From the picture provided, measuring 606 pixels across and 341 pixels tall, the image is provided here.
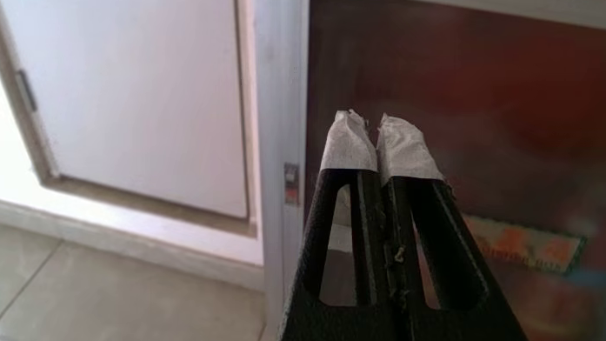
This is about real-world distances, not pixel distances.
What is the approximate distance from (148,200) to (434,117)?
0.840 meters

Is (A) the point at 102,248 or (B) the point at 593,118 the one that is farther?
(A) the point at 102,248

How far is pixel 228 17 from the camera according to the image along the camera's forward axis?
0.965 meters

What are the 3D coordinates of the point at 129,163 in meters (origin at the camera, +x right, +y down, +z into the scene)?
(-0.385, -0.016, 1.296)

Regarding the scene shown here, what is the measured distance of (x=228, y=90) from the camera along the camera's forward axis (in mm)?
1070

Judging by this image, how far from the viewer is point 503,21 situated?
60.9 centimetres

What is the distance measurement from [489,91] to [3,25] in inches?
37.59

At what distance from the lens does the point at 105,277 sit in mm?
1418

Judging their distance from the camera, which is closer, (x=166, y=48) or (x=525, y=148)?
(x=525, y=148)

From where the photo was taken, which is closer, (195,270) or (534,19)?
(534,19)

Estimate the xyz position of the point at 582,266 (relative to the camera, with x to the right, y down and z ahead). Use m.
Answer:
(0.410, 0.140, 0.814)

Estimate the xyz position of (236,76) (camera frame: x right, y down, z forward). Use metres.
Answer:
(-0.118, -0.171, 1.042)

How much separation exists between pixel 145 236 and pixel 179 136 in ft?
1.142

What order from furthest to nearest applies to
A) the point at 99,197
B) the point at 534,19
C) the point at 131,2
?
the point at 99,197 → the point at 131,2 → the point at 534,19

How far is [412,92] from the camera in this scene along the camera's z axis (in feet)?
2.315

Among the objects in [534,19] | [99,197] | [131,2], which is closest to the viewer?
[534,19]

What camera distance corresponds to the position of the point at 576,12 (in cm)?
57.9

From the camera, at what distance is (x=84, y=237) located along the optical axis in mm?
1470

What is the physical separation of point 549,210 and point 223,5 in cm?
60.4

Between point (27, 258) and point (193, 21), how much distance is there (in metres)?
0.832

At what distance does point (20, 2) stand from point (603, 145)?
1.023m

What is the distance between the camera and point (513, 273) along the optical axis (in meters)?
0.867

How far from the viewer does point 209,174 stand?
1.242 metres
